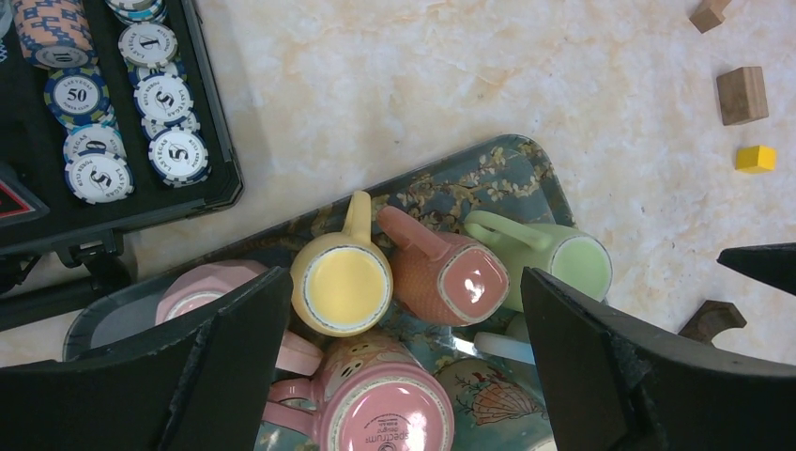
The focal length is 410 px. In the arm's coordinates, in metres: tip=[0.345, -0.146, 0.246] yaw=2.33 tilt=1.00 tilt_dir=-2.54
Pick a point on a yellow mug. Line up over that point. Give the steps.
Yellow mug: at (341, 272)
Where the gripper would land: (361, 275)
Error right in the picture ≈ -0.012 m
Error up in the picture ≈ 0.002 m
Picture right, in the arm's axes = (cos(yaw), sin(yaw)) = (cos(2.33), sin(2.33)) = (-0.688, 0.725)
Picture up, in the arm's axes = (-sin(yaw), cos(yaw)) = (-0.725, -0.688)
Move = error right × picture right + error up × picture up = -0.012 × (-0.688, 0.725) + 0.002 × (-0.725, -0.688) = (0.007, -0.010) m
New position = tip + move = (0.345, -0.146) + (0.007, -0.010) = (0.352, -0.156) m
Length of the move = √(0.007² + (-0.010)²) = 0.012 m
Lined up to begin with (within 0.02 m)? 0.012 < 0.02, so yes
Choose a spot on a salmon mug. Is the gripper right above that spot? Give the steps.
Salmon mug: at (449, 272)
Where the gripper would land: (361, 275)
Error right in the picture ≈ 0.060 m
Error up in the picture ≈ 0.002 m
Picture right, in the arm's axes = (cos(yaw), sin(yaw)) = (cos(2.33), sin(2.33)) = (-0.688, 0.725)
Picture up, in the arm's axes = (-sin(yaw), cos(yaw)) = (-0.725, -0.688)
Move = error right × picture right + error up × picture up = 0.060 × (-0.688, 0.725) + 0.002 × (-0.725, -0.688) = (-0.043, 0.042) m
New position = tip + move = (0.345, -0.146) + (-0.043, 0.042) = (0.302, -0.104) m
Length of the move = √((-0.043)² + 0.042²) = 0.060 m
Lined up (within 0.02 m)? 0.060 ≥ 0.02, so no
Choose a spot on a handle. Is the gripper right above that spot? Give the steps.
Handle: at (402, 227)
Where the gripper would land: (361, 275)
Error right in the picture ≈ 0.035 m
Error up in the picture ≈ 0.036 m
Picture right, in the arm's axes = (cos(yaw), sin(yaw)) = (cos(2.33), sin(2.33)) = (-0.688, 0.725)
Picture up, in the arm's axes = (-sin(yaw), cos(yaw)) = (-0.725, -0.688)
Move = error right × picture right + error up × picture up = 0.035 × (-0.688, 0.725) + 0.036 × (-0.725, -0.688) = (-0.050, 0.001) m
New position = tip + move = (0.345, -0.146) + (-0.050, 0.001) = (0.295, -0.145) m
Length of the move = √((-0.050)² + 0.001²) = 0.050 m
Lined up (within 0.02 m)? 0.050 ≥ 0.02, so no
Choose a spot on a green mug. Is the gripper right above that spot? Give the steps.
Green mug: at (554, 248)
Where the gripper would land: (361, 275)
Error right in the picture ≈ 0.144 m
Error up in the picture ≈ 0.019 m
Picture right, in the arm's axes = (cos(yaw), sin(yaw)) = (cos(2.33), sin(2.33)) = (-0.688, 0.725)
Picture up, in the arm's axes = (-sin(yaw), cos(yaw)) = (-0.725, -0.688)
Move = error right × picture right + error up × picture up = 0.144 × (-0.688, 0.725) + 0.019 × (-0.725, -0.688) = (-0.113, 0.091) m
New position = tip + move = (0.345, -0.146) + (-0.113, 0.091) = (0.232, -0.055) m
Length of the move = √((-0.113)² + 0.091²) = 0.145 m
Lined up (within 0.02 m)? 0.145 ≥ 0.02, so no
